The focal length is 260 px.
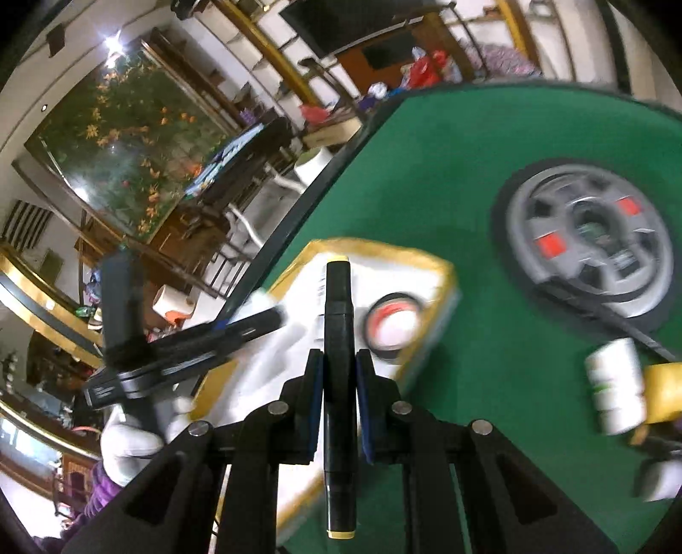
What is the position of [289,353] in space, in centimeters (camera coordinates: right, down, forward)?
(-5.2, 6.7, 26.1)

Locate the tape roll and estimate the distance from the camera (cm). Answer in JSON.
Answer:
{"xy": [392, 326], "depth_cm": 20.8}

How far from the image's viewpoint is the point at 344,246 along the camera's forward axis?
0.26m

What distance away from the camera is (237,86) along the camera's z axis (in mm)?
2454

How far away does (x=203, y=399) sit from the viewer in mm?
264

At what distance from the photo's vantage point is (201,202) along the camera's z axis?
1.34 meters

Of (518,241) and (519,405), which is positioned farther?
(518,241)

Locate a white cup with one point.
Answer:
(614, 384)

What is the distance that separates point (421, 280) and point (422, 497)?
0.18 metres

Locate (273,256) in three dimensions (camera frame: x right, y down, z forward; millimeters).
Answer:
(-101, -47, 390)

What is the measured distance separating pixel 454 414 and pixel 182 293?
2.84 m

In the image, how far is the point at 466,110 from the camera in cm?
35.3

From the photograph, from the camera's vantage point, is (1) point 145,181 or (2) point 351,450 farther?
(1) point 145,181

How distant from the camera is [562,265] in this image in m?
0.16

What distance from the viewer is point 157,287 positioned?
222.0 cm

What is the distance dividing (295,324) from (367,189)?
223 millimetres

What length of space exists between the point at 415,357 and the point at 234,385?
0.22 meters

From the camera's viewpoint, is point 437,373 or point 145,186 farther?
point 145,186

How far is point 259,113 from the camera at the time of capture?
2656 mm

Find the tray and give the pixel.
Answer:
(426, 256)
